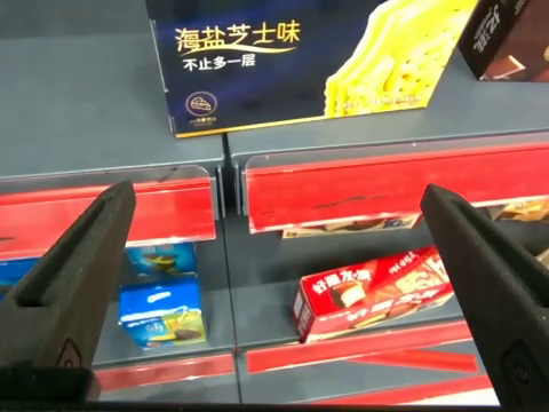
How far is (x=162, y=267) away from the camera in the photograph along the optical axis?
0.557m

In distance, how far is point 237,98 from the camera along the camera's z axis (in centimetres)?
21.0

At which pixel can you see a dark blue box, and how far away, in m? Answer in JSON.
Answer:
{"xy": [302, 57], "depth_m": 0.199}

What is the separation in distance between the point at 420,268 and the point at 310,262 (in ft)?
0.571

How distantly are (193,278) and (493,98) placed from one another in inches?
14.63

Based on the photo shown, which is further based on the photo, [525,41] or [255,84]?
[525,41]

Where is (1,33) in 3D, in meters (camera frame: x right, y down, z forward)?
(-0.205, -0.129, 0.267)

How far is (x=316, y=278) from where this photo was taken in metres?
0.499

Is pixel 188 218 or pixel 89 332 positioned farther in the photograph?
pixel 188 218

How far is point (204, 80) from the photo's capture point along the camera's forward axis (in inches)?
7.73

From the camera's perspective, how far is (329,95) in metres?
0.223

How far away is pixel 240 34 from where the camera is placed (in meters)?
0.181

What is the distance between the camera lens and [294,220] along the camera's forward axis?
0.778 ft

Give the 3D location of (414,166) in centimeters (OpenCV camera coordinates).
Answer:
(8.5, -2.4, 23.2)

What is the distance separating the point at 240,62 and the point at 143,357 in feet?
1.554

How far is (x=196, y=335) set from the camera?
20.39 inches

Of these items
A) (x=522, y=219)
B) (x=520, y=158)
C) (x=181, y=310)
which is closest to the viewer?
(x=520, y=158)

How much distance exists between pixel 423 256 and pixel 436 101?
0.320m
